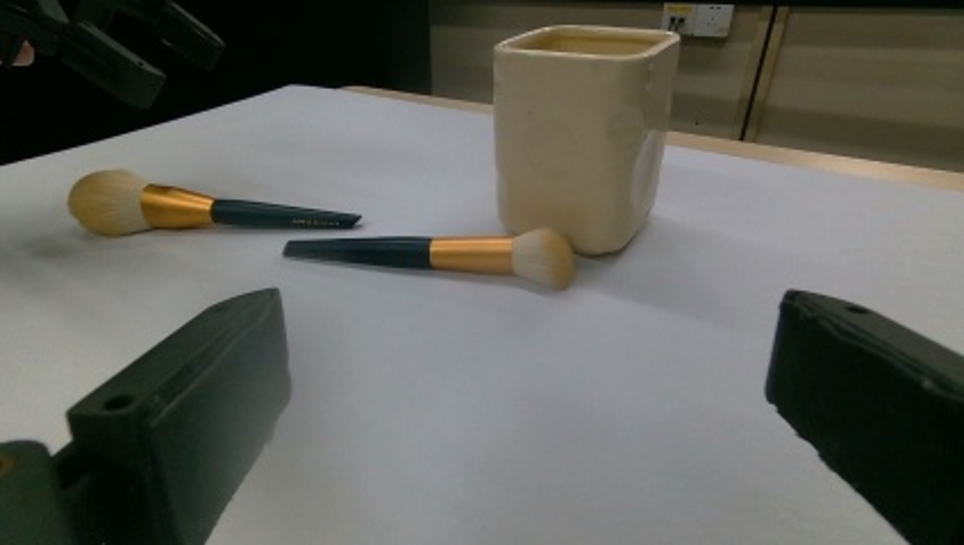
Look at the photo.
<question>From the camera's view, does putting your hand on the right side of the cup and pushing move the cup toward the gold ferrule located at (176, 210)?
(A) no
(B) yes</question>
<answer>(B)</answer>
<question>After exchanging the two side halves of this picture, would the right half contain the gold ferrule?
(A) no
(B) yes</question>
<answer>(B)</answer>
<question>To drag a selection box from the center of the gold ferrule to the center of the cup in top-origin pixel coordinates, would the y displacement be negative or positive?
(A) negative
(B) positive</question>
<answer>(A)</answer>
